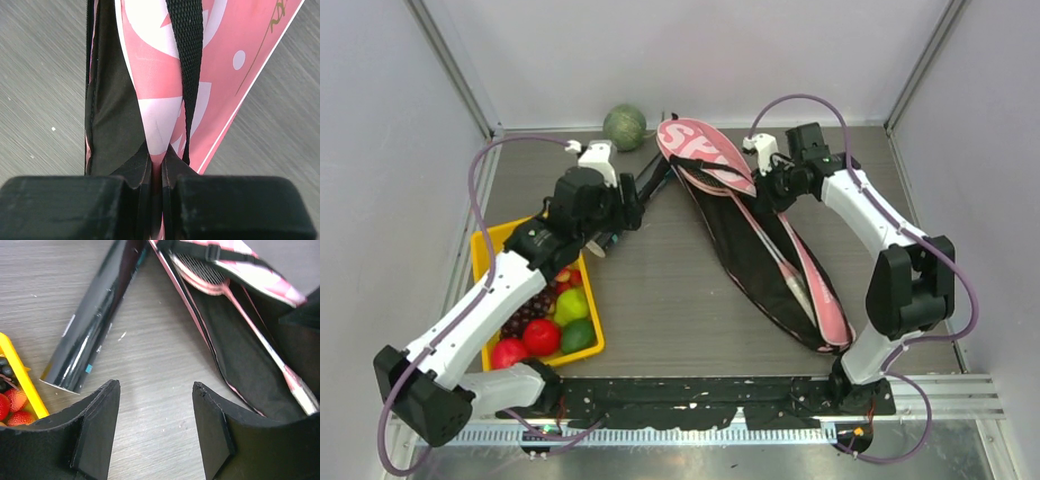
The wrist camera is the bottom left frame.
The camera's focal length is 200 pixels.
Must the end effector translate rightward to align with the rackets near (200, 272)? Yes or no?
yes
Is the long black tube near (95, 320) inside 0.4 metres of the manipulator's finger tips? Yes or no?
yes
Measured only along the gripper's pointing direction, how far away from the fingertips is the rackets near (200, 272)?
24.5 centimetres
